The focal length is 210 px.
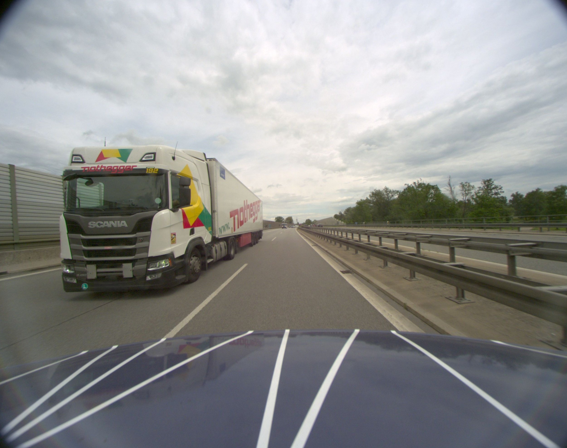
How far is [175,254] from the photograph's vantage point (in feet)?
16.0

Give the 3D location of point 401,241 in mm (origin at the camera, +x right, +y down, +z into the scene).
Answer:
(4041, 595, 7014)

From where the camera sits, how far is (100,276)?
457 centimetres

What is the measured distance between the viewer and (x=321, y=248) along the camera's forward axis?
1289 cm

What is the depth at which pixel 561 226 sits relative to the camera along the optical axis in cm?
1250

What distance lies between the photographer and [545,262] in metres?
3.35

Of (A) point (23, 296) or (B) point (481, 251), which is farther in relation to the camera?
(A) point (23, 296)

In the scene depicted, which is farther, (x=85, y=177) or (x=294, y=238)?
(x=294, y=238)

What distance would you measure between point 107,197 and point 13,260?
5.79m

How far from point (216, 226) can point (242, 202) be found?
14.2 feet

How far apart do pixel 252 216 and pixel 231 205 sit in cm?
557

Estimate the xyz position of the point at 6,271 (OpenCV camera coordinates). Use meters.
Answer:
(-9.84, 1.69, 7.46)

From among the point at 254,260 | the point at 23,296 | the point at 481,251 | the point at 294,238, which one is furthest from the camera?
the point at 294,238

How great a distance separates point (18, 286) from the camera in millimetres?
6531

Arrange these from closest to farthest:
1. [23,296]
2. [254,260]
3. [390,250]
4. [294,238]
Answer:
[23,296], [390,250], [254,260], [294,238]

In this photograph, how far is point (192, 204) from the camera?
5.85 m

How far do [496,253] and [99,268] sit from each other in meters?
8.60

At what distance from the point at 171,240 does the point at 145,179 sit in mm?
1431

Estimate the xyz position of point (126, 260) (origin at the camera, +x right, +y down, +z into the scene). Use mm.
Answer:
(-3524, 822, 4663)

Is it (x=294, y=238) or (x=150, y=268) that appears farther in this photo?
(x=294, y=238)

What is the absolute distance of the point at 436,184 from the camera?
51.1m

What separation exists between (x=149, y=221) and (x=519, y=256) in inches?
285

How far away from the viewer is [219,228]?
770 cm
